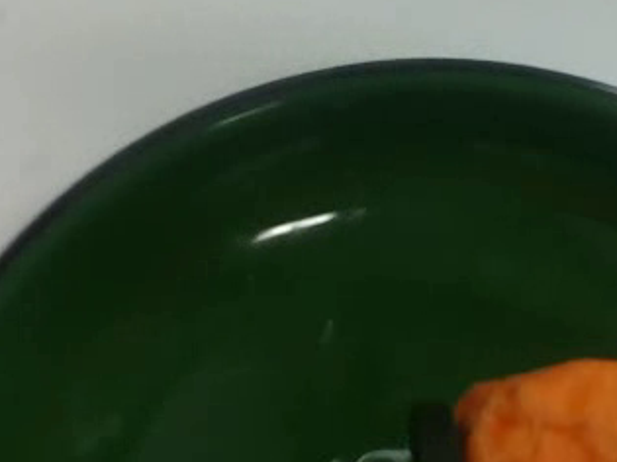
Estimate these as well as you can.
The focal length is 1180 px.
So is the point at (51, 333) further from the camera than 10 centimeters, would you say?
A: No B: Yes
B
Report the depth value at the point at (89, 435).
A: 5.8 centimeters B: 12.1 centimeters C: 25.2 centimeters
C
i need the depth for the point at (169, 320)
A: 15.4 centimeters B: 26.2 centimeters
B
